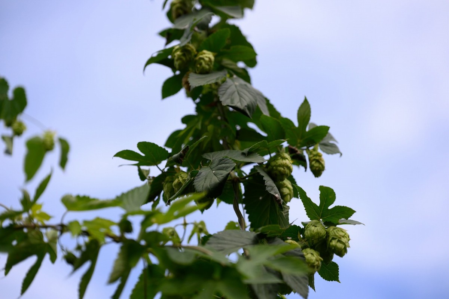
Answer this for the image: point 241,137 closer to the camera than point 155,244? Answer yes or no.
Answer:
no
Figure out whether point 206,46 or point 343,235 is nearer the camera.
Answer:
point 343,235
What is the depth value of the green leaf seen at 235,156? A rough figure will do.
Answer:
66 centimeters
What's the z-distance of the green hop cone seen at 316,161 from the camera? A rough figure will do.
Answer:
75 centimeters
